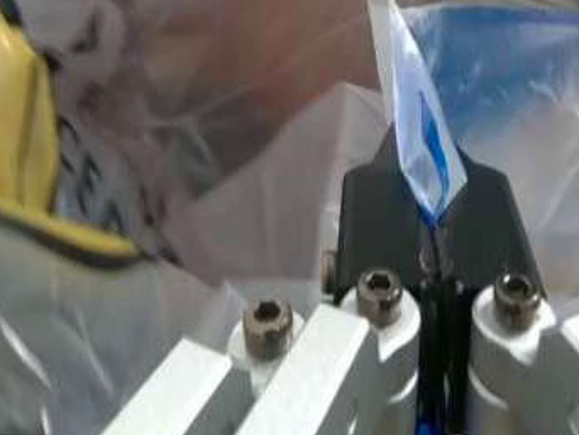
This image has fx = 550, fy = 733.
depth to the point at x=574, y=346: 7 centimeters
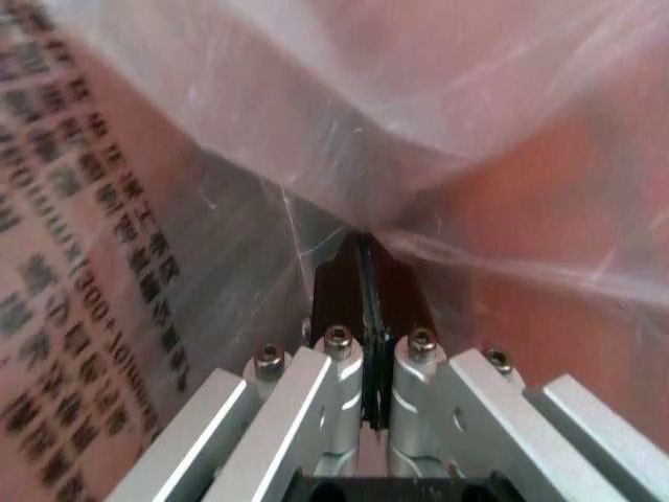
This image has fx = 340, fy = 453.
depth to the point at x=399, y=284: 12 centimeters
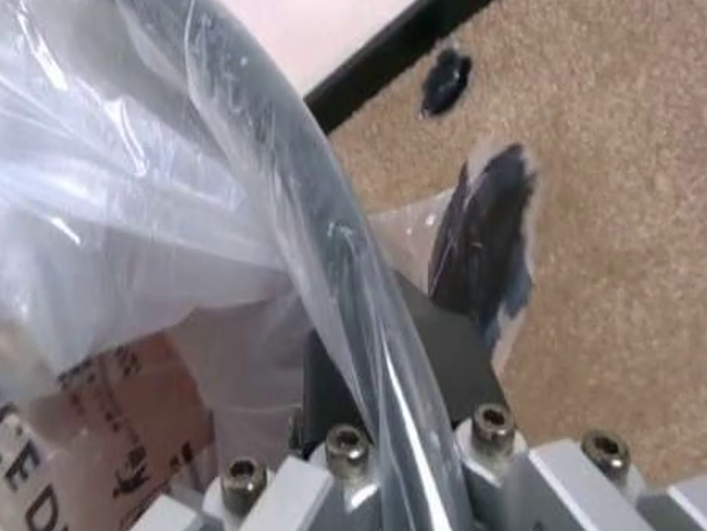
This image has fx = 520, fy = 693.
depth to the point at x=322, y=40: 52 centimeters
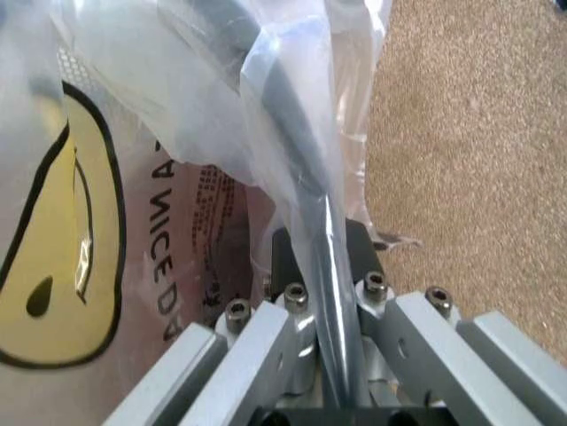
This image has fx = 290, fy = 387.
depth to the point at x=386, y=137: 39 centimeters
